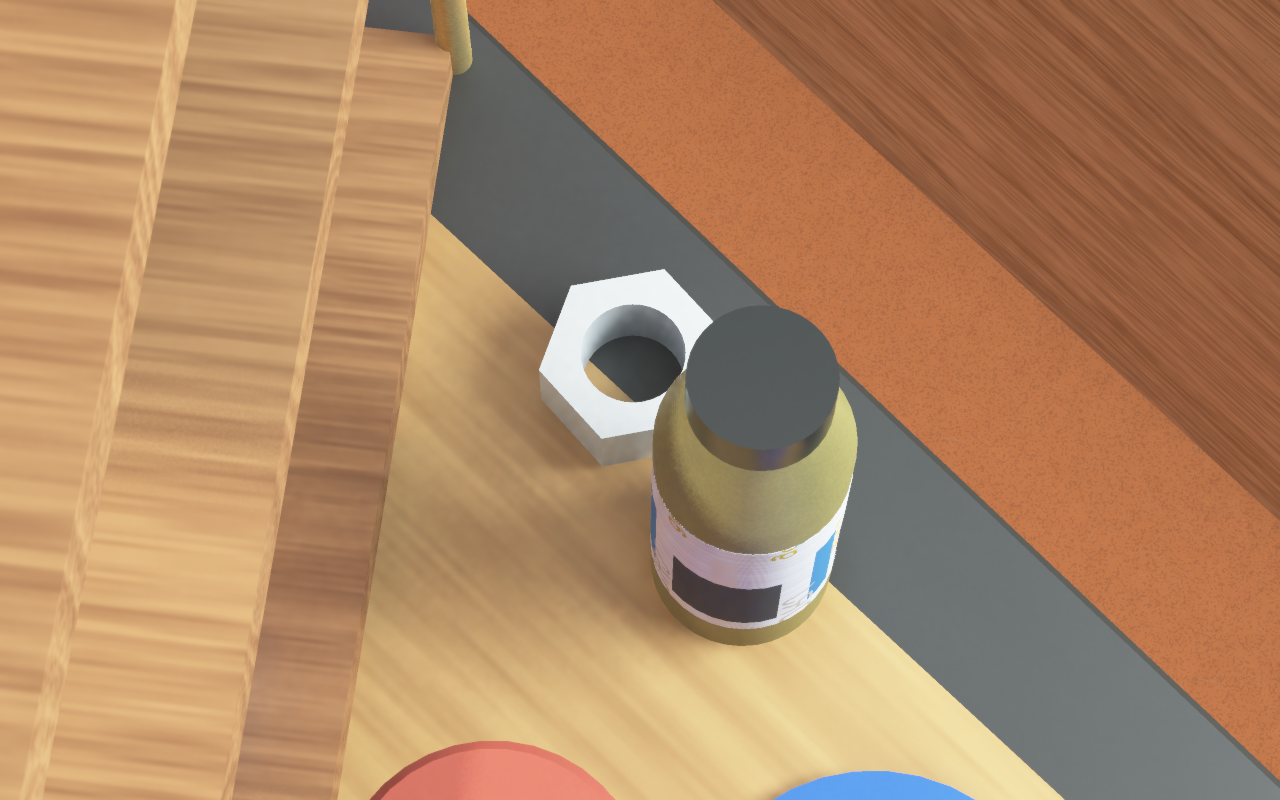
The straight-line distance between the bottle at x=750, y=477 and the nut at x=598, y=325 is twelve centimetres.
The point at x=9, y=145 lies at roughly thirty-nine centimetres from the camera.
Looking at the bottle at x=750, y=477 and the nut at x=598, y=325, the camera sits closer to the bottle.
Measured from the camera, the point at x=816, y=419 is fifty-eight centimetres away.
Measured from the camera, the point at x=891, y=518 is seventy centimetres away.
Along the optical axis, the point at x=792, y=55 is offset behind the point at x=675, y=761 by ninety-three centimetres.
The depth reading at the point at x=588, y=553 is sixty-nine centimetres.
